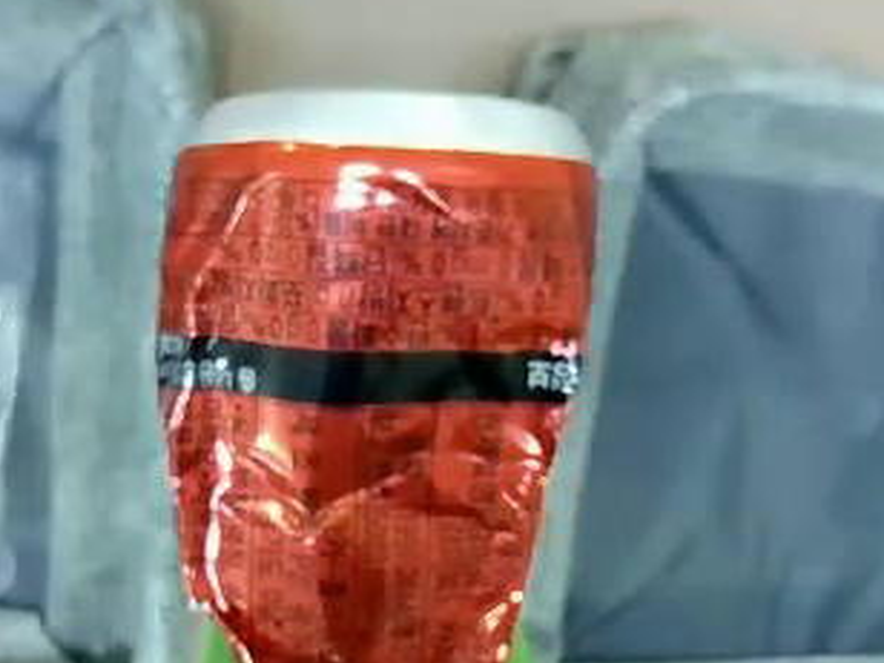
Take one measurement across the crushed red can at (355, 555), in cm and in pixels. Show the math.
Actual span ≈ 3.7 cm
Edge pixels: (178, 543), (527, 568)
Span in the image = √((527 - 178)² + (568 - 543)²) = 350 px
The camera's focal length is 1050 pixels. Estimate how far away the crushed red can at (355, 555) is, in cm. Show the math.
Depth = focal length · actual span / span in the image = 1050 · 3.7 / 350 = 11.1 cm
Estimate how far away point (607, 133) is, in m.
0.198
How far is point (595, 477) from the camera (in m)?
0.304
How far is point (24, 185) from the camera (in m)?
0.268
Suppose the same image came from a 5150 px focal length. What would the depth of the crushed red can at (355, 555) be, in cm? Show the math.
Depth = focal length · actual span / span in the image = 5150 · 3.7 / 350 = 54.4 cm
